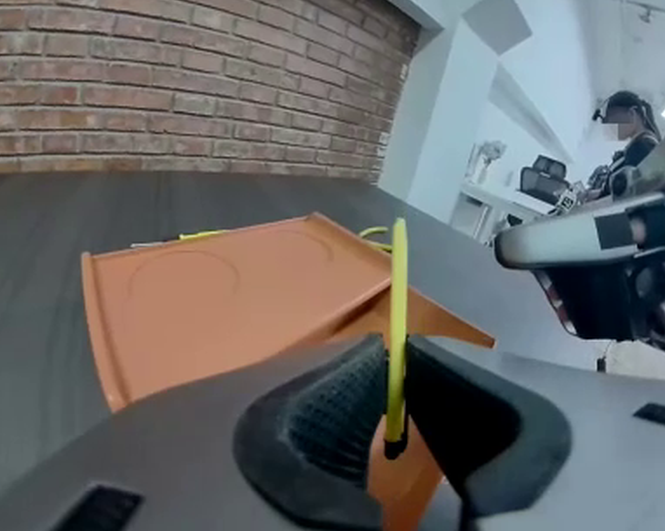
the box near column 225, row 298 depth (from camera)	19.3 cm
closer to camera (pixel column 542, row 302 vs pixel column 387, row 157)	Pixel column 542, row 302
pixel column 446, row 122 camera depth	91.7 cm
